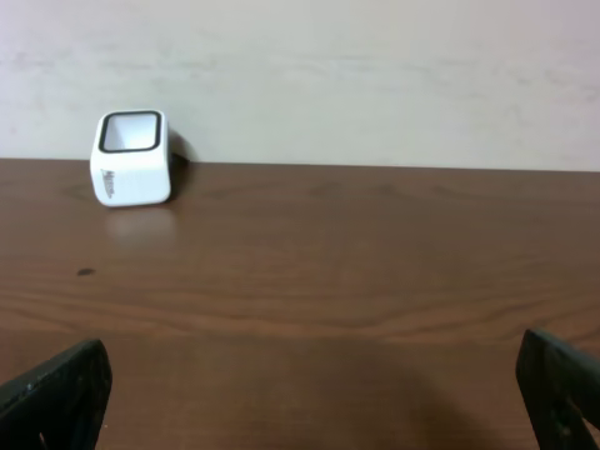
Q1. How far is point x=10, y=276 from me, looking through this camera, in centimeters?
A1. 38.6 cm

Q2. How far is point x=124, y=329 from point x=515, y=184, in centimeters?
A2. 52.2 cm

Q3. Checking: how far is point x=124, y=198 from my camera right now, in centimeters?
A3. 48.9 cm

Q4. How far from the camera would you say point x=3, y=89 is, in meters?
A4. 0.581 m

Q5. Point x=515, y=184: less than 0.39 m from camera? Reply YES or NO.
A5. NO

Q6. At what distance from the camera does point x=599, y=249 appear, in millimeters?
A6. 426 mm

